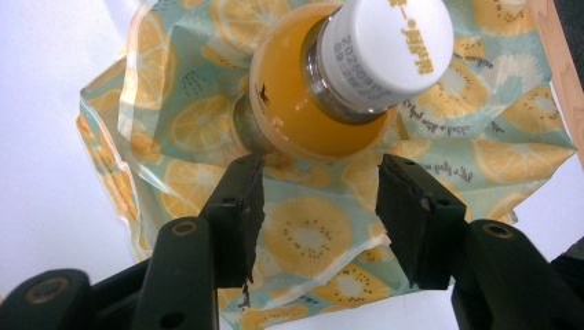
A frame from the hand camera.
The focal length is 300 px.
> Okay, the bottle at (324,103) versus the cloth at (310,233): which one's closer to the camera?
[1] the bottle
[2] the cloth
1
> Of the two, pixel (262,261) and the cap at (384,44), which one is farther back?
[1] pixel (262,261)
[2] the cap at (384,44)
1
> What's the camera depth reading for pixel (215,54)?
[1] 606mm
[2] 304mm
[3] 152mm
3
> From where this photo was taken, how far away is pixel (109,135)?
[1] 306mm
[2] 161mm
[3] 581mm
2
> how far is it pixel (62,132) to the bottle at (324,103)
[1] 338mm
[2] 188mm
2
